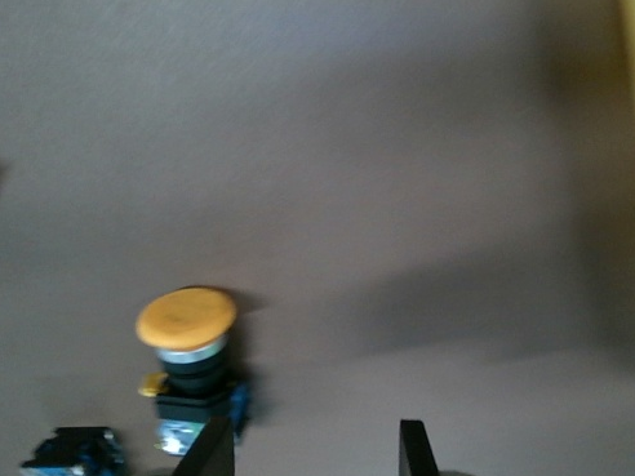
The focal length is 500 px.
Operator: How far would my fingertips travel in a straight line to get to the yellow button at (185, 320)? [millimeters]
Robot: 78 millimeters
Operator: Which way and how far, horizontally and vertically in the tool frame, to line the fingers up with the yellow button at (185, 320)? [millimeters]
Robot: 57 millimeters left / 33 millimeters up
